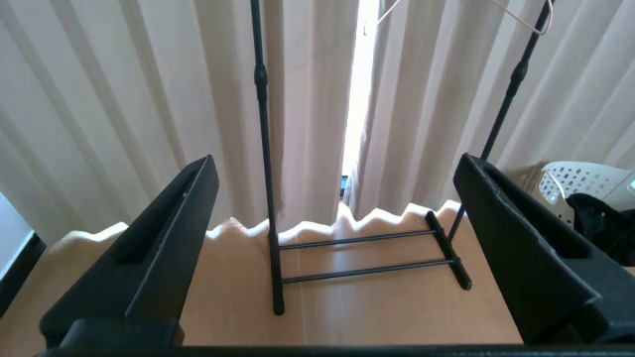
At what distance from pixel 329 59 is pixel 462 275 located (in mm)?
993

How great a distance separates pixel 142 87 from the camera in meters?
1.041

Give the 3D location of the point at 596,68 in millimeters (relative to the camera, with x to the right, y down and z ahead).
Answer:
(1023, -399, 1162)

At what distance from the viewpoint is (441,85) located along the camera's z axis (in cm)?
118.3

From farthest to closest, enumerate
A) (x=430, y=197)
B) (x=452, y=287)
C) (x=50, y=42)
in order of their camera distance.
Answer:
1. (x=430, y=197)
2. (x=452, y=287)
3. (x=50, y=42)

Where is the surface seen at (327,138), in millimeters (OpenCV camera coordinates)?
(52, -154, 1230)

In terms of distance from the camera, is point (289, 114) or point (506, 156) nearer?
point (289, 114)

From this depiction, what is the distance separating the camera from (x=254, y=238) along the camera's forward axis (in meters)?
1.492

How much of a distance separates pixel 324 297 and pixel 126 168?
36.21 inches

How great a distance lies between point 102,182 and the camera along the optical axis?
50.36 inches

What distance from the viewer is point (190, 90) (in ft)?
3.489

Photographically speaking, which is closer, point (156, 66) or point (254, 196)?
point (156, 66)

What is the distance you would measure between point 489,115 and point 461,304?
2.487ft

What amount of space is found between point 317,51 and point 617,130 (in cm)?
135.9

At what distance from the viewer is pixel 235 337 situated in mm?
1149

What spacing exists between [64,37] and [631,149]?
224.1cm

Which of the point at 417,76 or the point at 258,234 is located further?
the point at 258,234

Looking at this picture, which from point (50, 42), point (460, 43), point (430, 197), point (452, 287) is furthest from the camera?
point (430, 197)

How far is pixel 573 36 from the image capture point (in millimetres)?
1076

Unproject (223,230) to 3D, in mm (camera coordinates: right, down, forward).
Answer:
(-421, 240, 1520)

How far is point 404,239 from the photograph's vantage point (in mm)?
1489

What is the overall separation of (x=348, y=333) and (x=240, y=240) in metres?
0.627

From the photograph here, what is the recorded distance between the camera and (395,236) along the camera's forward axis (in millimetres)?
1491
